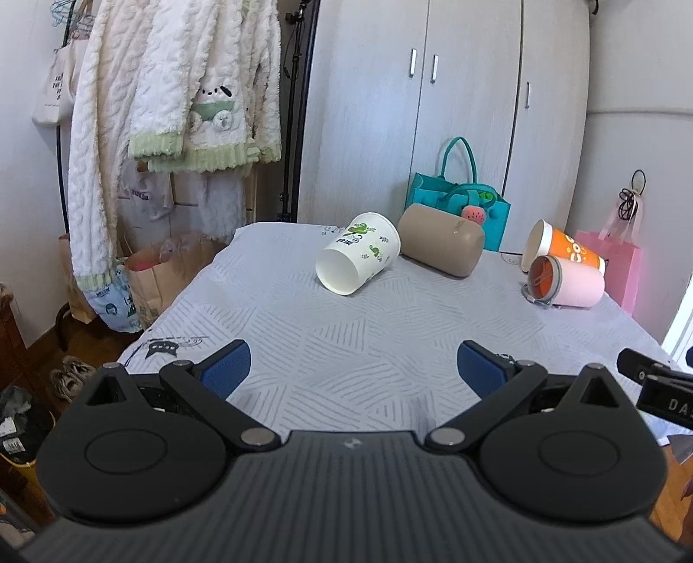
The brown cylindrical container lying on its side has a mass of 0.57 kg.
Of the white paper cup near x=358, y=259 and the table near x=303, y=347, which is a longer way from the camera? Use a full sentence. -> When the white paper cup near x=358, y=259 and the table near x=303, y=347 are compared by camera distance, the farther is the white paper cup.
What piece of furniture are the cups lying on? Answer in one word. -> Table
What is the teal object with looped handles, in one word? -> Bag
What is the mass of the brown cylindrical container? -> 0.57 kg
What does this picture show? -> A robot gripper faces a cloth-covered table with several cups and containers lying on their sides, with a teal bag, hanging clothes and a pale wardrobe behind.
